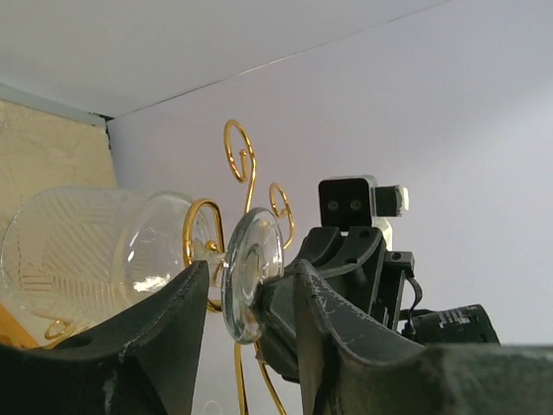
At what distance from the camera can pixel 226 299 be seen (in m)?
0.140

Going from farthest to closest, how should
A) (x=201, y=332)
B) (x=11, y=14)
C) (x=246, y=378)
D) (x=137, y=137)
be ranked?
(x=137, y=137) → (x=246, y=378) → (x=11, y=14) → (x=201, y=332)

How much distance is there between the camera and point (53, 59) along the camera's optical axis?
0.488m

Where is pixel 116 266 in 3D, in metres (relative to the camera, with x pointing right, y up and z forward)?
(-0.065, -0.024, 0.157)

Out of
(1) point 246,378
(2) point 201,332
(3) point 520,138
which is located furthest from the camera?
(1) point 246,378

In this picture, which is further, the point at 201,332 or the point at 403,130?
the point at 403,130

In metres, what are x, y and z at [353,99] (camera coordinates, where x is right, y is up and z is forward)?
(0.128, 0.178, 0.637)

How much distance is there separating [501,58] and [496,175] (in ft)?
0.594

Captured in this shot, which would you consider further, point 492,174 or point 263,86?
point 263,86

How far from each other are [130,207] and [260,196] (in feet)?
1.645

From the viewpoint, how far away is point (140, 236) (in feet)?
0.533

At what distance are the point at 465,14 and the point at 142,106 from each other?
0.569m

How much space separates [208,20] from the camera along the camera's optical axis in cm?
49.3

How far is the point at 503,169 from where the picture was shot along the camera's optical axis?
591mm

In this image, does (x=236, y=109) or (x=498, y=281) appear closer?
(x=498, y=281)

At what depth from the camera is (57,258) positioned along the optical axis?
161mm

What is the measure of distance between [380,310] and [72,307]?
166mm

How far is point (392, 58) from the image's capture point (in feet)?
2.050

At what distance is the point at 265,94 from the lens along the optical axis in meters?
0.668

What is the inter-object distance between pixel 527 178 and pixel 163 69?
0.581 metres

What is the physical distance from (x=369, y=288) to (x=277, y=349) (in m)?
0.071

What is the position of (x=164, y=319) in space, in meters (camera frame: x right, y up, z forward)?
(-0.025, -0.025, 0.087)

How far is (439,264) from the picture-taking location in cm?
61.0
